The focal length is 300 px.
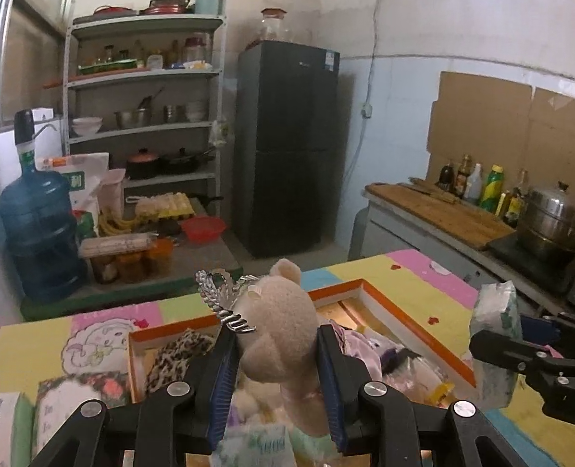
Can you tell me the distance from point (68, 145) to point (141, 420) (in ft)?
6.102

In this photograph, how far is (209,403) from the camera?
6.9 centimetres

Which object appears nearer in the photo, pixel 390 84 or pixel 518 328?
pixel 518 328

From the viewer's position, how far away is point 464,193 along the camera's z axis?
4.083ft

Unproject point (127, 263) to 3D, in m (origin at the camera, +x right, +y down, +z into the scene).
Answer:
(-0.498, 0.085, 0.829)

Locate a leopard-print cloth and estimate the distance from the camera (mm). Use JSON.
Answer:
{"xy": [175, 357], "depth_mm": 226}

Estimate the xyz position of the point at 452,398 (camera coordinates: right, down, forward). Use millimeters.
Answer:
(170, 163, 234)

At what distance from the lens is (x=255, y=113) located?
5.579ft

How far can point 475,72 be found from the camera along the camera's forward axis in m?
1.097

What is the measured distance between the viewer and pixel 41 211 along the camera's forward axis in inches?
25.03

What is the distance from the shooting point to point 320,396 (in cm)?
11.6

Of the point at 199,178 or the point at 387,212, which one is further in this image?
the point at 199,178

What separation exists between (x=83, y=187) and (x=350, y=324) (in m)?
1.158

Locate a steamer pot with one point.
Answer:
(550, 220)

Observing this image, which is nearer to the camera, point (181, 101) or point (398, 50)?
point (398, 50)

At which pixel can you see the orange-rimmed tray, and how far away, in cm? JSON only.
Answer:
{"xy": [411, 325], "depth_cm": 30.6}

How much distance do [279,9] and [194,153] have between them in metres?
1.225

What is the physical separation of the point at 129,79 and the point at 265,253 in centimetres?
151.0

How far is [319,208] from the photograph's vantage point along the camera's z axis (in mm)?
2178

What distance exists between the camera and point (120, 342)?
276mm

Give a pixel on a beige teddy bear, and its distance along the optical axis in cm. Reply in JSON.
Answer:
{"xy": [279, 325], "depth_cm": 10.4}
